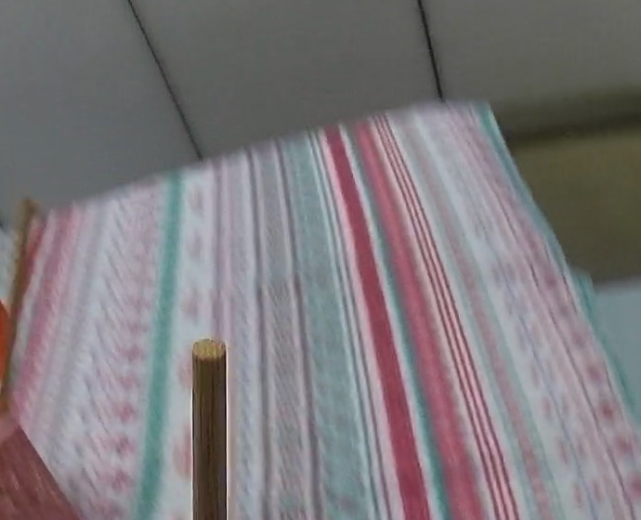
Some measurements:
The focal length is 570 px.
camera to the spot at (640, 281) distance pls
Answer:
75.2 cm
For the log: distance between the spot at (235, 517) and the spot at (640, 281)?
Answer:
65.9 cm
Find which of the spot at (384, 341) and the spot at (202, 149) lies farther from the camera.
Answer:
The spot at (202, 149)
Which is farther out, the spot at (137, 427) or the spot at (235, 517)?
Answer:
The spot at (137, 427)
